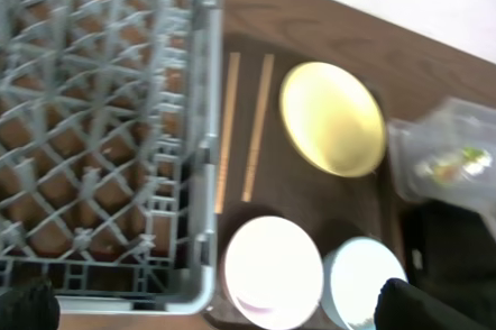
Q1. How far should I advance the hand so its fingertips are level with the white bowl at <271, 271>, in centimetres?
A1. 27.4 centimetres

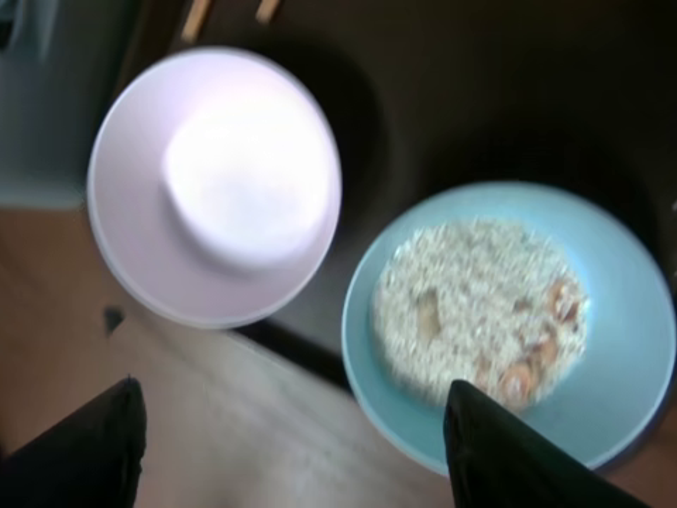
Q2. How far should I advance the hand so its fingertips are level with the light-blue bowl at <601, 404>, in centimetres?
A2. 7.2 centimetres

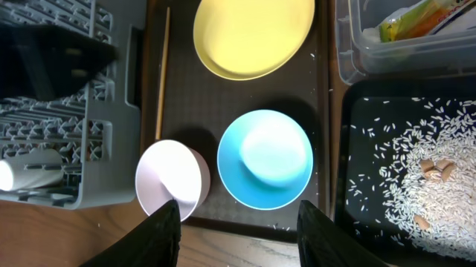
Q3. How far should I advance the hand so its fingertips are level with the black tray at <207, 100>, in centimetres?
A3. 30.0 centimetres

